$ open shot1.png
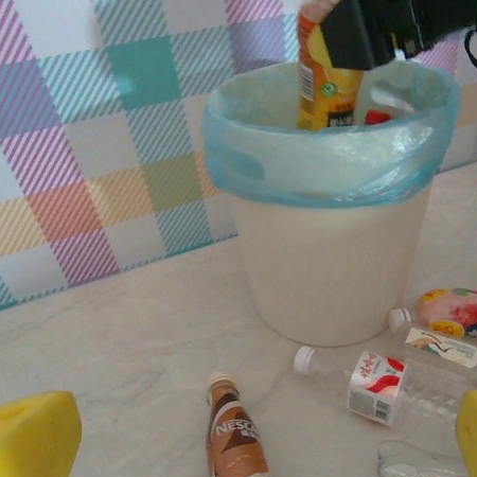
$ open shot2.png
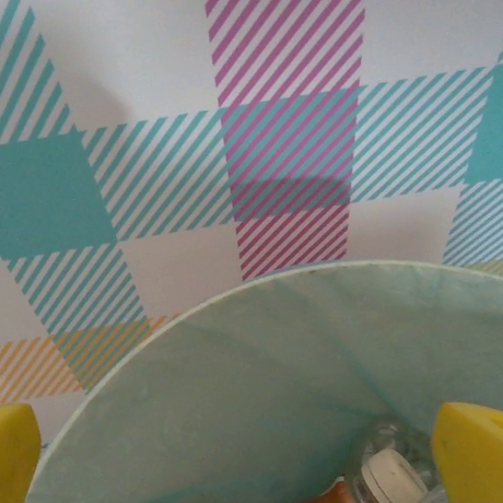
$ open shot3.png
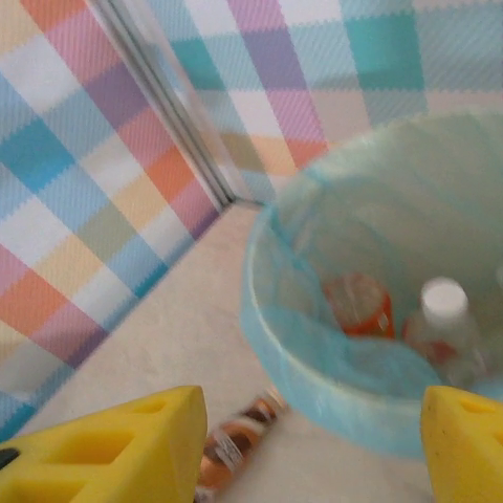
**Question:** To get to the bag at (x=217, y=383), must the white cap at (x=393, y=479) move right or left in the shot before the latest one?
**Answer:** Left

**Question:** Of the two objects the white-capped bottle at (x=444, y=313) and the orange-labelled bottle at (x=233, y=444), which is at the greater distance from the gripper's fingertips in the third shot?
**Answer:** The orange-labelled bottle

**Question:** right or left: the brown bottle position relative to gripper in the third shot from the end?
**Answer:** Left

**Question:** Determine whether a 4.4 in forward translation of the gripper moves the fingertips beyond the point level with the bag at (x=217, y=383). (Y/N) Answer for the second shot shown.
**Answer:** Y

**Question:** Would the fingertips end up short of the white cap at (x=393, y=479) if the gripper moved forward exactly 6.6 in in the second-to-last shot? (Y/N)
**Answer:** N

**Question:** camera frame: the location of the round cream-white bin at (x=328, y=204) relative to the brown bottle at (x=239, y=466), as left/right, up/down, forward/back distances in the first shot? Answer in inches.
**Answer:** Right: 3 in; up: 9 in; forward: 0 in

